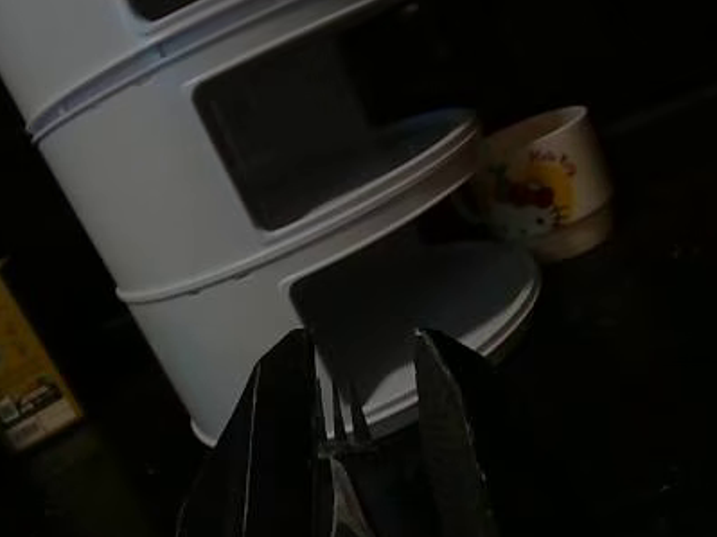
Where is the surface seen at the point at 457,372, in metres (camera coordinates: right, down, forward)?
(0.012, 0.013, 0.092)

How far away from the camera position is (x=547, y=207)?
46.0 centimetres

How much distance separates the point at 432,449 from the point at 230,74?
0.260 metres

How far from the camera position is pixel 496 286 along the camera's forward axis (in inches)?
16.87

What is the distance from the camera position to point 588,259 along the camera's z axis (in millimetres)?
454

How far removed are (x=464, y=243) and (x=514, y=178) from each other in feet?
0.207

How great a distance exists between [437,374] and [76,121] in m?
0.284

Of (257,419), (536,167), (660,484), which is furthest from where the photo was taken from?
(536,167)

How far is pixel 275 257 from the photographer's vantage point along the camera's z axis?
33.3 centimetres

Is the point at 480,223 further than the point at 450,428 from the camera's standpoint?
Yes

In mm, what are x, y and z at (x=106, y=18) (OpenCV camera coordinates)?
(-106, -106, 298)

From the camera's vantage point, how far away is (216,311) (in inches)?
13.72

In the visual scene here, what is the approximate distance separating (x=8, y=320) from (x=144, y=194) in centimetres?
28.6

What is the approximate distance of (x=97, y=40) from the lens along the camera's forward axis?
30.4 cm

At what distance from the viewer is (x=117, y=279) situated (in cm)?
38.1

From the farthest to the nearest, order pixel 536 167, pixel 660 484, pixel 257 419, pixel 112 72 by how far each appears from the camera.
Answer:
1. pixel 536 167
2. pixel 112 72
3. pixel 660 484
4. pixel 257 419

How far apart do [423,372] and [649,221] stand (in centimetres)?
40.7

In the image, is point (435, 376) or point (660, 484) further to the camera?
point (660, 484)

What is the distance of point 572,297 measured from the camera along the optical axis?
417mm

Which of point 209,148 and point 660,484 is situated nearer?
point 660,484

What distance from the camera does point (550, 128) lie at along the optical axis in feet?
1.559

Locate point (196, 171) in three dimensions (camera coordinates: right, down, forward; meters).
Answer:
(-0.072, -0.044, 0.321)

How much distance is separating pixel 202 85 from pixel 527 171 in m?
0.223
